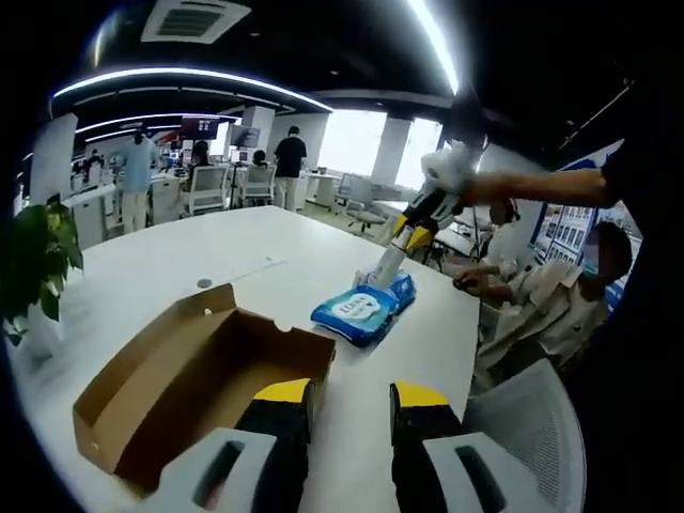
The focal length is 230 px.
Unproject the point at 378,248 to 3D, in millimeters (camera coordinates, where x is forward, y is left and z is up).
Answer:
(922, -110, 121)

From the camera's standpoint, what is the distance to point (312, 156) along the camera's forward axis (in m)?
4.629

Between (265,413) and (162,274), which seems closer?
(265,413)

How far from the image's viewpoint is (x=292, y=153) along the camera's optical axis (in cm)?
282.7

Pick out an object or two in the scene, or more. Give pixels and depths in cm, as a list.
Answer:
- seated person (544, 300): 68.7 cm
- pack (363, 307): 45.0 cm
- box (191, 379): 19.7 cm

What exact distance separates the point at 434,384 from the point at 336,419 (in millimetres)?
193

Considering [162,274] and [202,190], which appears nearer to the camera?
[162,274]

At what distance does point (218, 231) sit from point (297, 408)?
2.781 feet

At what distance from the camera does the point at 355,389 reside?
0.322m

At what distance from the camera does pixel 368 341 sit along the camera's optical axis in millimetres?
410

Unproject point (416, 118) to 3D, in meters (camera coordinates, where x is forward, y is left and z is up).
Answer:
(3.512, -1.269, 3.162)

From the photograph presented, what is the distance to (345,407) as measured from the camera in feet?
0.947

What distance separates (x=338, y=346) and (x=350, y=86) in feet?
15.037

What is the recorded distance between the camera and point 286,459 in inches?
2.01

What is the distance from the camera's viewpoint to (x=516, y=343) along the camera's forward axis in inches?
32.80

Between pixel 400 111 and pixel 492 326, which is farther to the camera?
pixel 400 111

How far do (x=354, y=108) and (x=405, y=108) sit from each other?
113.7cm

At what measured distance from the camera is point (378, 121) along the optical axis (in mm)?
3808
